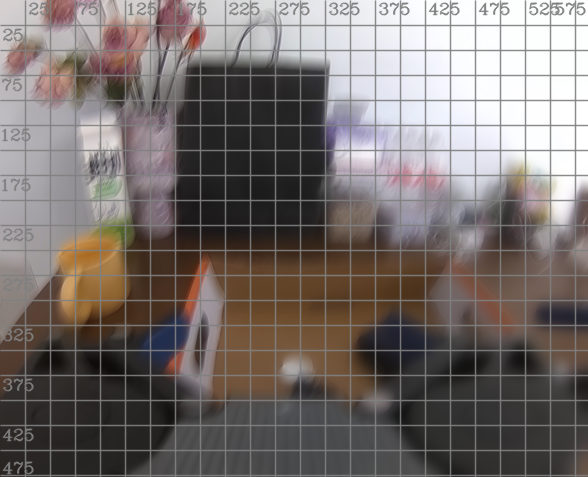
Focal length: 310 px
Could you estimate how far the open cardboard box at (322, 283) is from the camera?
Approximately 389 millimeters

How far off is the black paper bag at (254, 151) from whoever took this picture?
Approximately 525 millimeters

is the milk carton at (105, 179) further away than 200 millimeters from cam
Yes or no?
Yes

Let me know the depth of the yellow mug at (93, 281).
Approximately 317 millimeters

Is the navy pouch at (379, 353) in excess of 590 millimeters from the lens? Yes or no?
No

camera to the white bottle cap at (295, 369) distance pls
Approximately 291 millimeters

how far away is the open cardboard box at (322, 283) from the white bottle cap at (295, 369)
Approximately 128 millimeters

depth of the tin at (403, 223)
Approximately 590 millimeters

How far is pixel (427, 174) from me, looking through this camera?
Approximately 650 millimeters

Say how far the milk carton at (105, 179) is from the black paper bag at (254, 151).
Approximately 269 millimeters

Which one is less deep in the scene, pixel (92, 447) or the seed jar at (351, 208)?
Pixel (92, 447)

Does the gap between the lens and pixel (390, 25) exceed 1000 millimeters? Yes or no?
No

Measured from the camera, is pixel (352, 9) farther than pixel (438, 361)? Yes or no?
Yes

